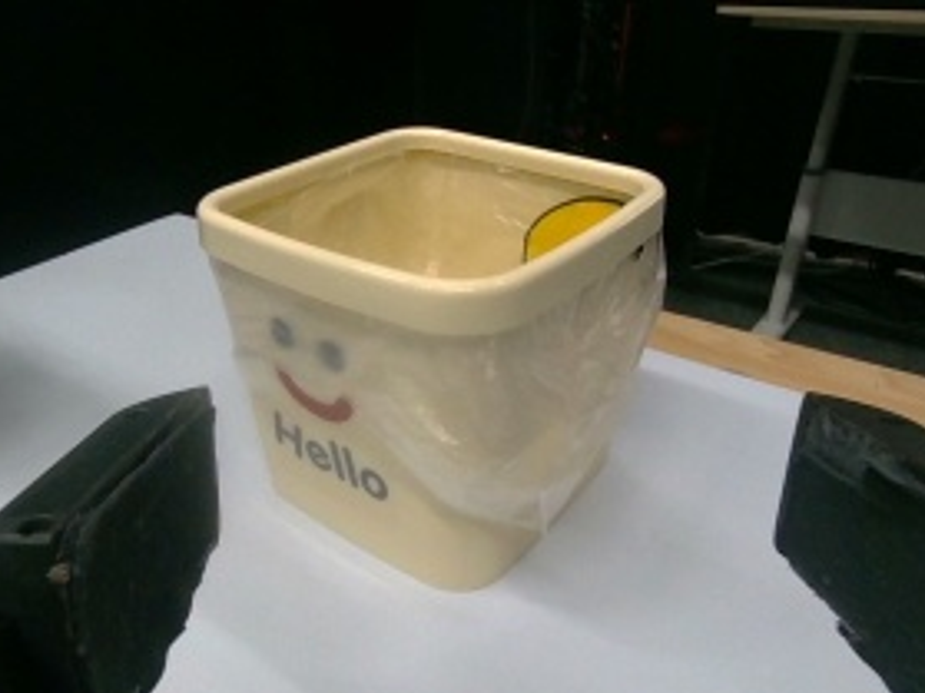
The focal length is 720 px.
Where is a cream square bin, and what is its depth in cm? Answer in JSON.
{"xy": [439, 353], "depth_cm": 24.2}
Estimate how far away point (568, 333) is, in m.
0.266
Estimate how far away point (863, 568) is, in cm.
7.8
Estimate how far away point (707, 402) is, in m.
0.433
